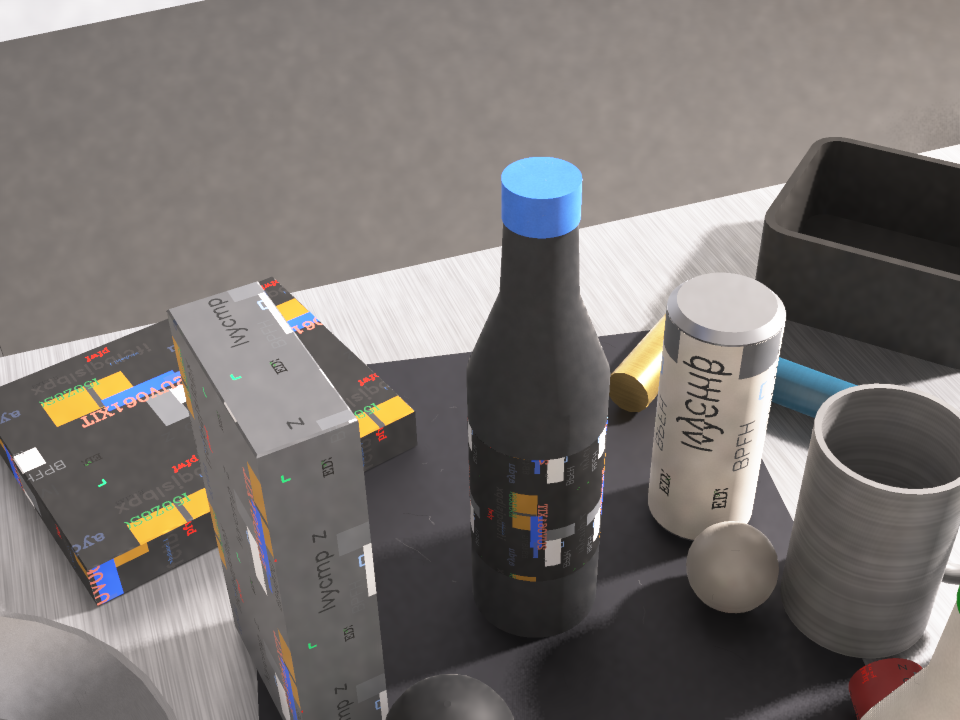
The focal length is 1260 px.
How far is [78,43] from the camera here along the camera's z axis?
311.9 centimetres

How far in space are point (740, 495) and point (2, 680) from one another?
0.350 metres

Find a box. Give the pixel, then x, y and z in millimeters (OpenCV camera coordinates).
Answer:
(284, 505), at (-67, 50, 431)

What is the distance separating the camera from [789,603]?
0.591 meters

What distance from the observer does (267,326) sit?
466 mm

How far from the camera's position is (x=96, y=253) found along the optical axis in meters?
2.402

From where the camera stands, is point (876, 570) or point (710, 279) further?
point (710, 279)

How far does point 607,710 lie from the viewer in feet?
1.824

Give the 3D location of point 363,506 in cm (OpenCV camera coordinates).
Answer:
(-4.2, 5.3, 45.1)

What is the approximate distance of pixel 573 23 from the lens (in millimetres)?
3164

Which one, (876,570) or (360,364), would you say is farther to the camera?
(360,364)

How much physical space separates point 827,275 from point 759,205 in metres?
0.146

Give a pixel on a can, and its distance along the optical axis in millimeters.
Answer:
[713, 401], 568 millimeters

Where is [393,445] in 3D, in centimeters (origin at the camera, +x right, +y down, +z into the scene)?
(-4.7, 4.6, 67.7)

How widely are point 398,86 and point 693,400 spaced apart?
2448 millimetres

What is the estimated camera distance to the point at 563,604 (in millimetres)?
576

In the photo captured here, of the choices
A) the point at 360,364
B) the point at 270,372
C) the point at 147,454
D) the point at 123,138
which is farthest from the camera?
the point at 123,138

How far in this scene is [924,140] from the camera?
105.71 inches

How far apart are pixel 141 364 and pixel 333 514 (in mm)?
300
